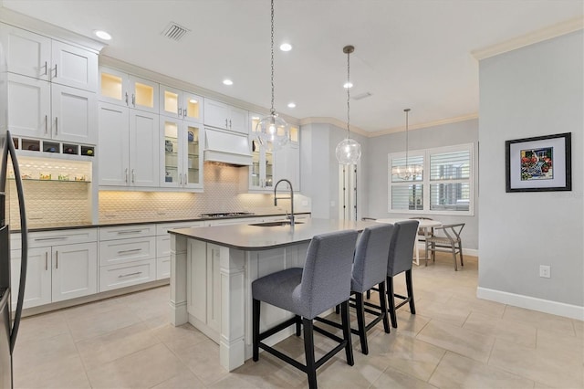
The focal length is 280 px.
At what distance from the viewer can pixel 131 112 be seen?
3.61 metres

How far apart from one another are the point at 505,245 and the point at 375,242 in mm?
1990

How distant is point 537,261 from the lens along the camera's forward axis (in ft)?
9.57

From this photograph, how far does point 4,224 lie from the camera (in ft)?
3.43

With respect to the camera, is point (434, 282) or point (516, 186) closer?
point (516, 186)

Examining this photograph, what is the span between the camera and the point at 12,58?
2658mm

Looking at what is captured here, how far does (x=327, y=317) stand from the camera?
2.75 metres

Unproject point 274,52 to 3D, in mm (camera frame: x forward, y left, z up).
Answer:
(3250, 210, 1672)

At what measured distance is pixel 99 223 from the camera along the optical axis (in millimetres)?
3369

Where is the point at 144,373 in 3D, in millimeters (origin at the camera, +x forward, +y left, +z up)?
(1885, 1007, -1219)

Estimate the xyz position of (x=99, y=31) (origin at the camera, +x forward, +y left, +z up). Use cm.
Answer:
(286, 199, 169)

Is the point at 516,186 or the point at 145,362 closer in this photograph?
the point at 145,362

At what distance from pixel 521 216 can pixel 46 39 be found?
5.35m

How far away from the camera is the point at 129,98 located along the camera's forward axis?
141 inches

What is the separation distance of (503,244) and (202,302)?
10.7 feet

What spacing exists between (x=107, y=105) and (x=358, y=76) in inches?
130

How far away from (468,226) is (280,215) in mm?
3825

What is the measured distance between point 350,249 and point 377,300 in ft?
5.23

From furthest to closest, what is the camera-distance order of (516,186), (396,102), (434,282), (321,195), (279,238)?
(321,195), (396,102), (434,282), (516,186), (279,238)

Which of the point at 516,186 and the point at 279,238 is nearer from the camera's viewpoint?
the point at 279,238

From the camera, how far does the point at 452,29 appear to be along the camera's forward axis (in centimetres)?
281

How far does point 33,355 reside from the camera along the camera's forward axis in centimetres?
208

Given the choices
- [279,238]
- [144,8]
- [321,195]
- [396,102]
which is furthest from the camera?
[321,195]
